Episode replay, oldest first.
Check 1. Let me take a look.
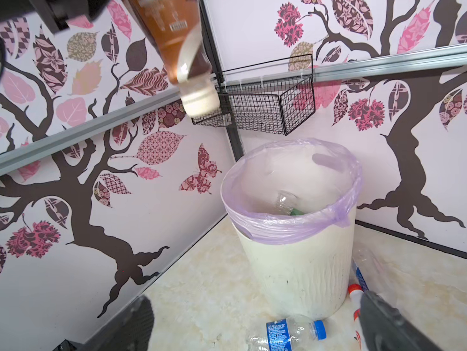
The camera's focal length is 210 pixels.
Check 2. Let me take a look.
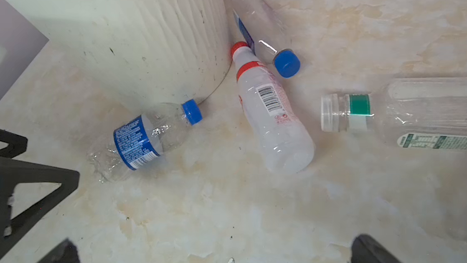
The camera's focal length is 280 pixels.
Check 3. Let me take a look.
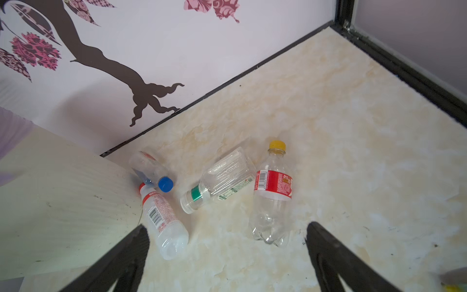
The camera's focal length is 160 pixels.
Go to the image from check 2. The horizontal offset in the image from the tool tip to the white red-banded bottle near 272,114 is 68 mm to the right.
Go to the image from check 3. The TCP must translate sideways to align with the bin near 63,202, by 277 mm to the left.
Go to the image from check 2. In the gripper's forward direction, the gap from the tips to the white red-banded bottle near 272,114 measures 205 mm.
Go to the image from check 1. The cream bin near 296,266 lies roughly 284 mm from the fingertips.
